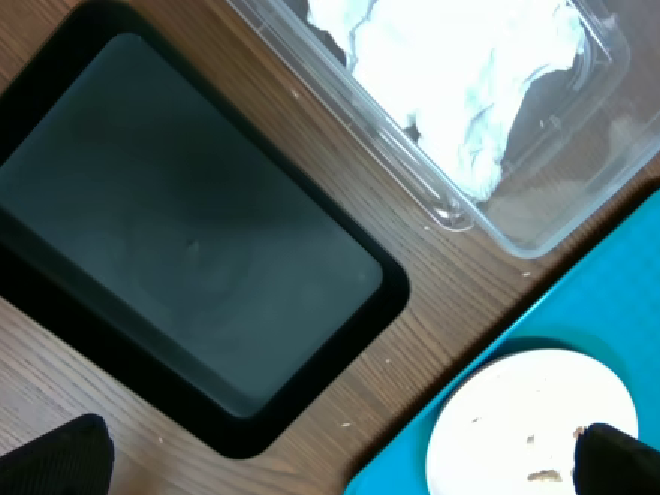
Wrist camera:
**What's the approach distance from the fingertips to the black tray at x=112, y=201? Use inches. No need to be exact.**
10 inches

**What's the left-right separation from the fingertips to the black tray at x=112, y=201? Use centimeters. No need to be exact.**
16 centimeters left

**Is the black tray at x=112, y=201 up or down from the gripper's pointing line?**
down

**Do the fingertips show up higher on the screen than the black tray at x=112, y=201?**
no

